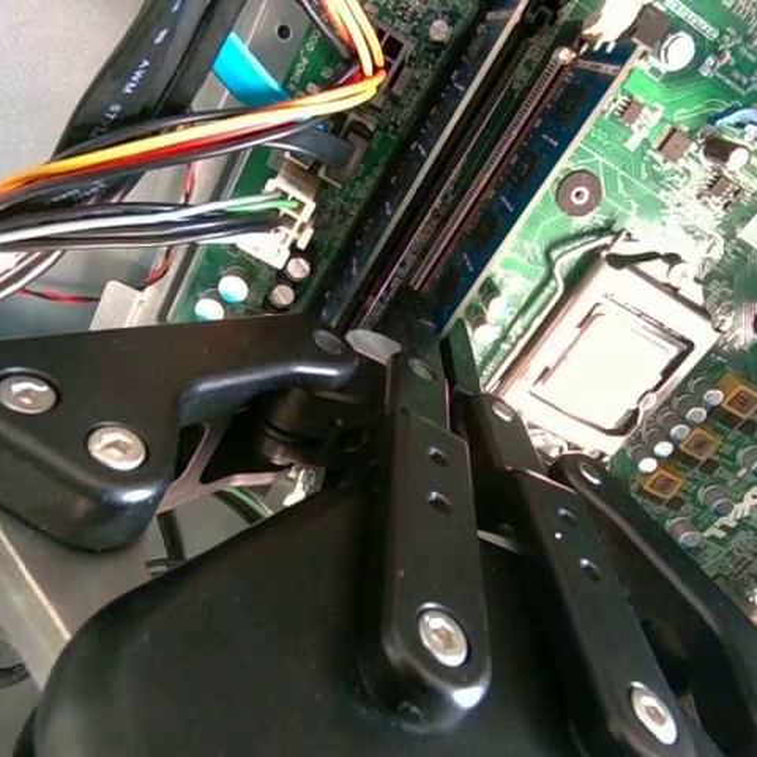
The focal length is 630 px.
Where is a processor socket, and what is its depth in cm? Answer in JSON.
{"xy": [604, 361], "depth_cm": 18.4}
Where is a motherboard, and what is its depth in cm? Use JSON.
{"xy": [601, 182], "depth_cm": 16.3}
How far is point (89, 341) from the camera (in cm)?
8.6
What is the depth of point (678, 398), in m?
0.192
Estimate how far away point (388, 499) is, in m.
0.085
